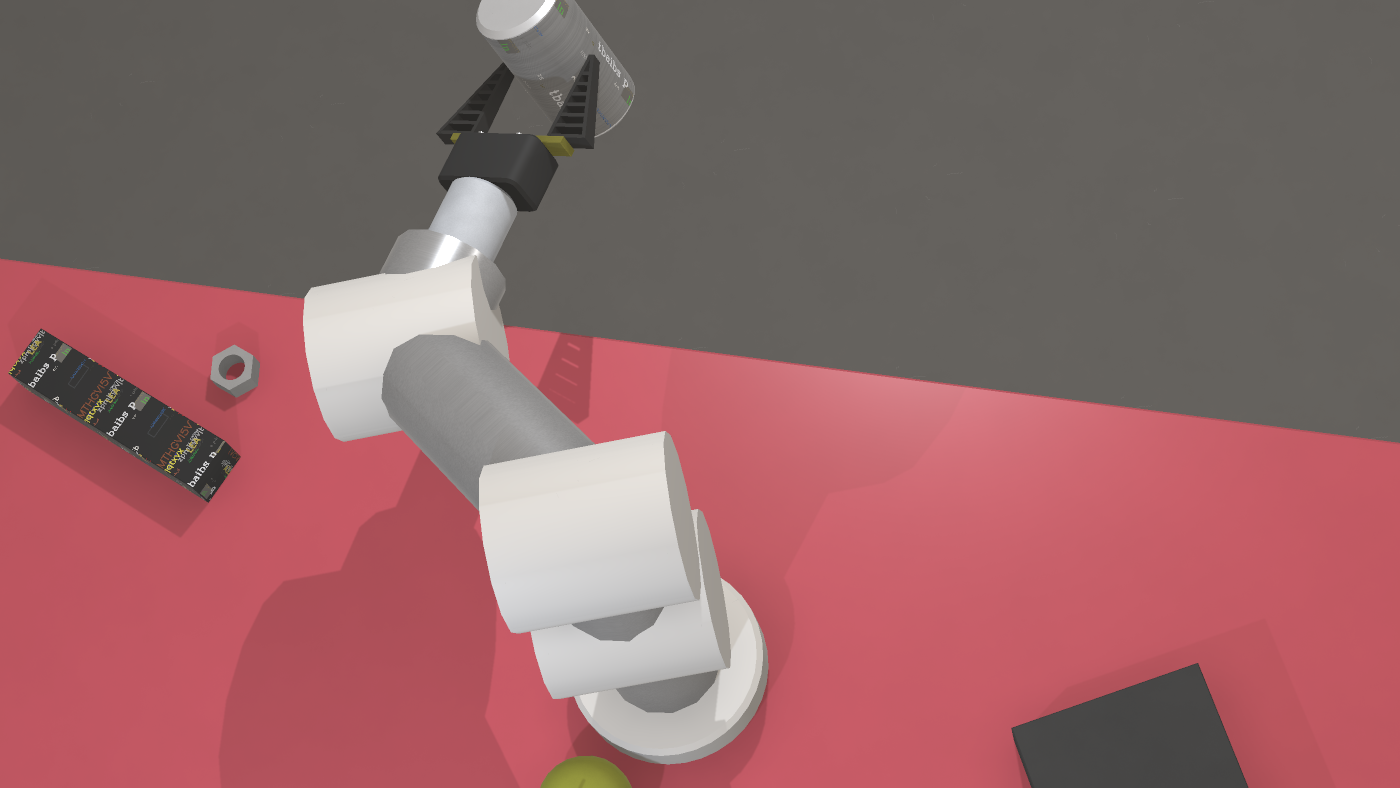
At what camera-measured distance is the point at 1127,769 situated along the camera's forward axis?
1702 millimetres

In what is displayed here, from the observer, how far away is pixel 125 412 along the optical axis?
191.9 centimetres

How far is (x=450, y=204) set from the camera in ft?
5.720

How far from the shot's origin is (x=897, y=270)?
2.717m

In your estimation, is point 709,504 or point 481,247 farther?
point 709,504

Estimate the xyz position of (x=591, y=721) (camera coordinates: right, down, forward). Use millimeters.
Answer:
(-75, 228, 1781)

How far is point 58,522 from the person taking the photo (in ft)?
6.356

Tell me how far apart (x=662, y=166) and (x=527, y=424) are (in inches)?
49.16

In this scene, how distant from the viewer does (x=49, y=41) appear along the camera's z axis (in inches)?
117.81

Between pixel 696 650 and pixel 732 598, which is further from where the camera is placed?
pixel 732 598

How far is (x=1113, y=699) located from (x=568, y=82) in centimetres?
56.9

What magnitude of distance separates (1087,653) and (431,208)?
126.1 cm

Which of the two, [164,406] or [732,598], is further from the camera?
[164,406]

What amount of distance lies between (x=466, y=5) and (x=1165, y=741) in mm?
1503

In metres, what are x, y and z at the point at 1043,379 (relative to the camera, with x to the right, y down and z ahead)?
(0.355, -0.015, 2.648)

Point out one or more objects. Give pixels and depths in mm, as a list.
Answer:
- box (125, 415): 1918 mm
- can (555, 54): 1780 mm

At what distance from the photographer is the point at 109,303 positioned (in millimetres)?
1996

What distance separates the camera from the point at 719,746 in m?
1.783
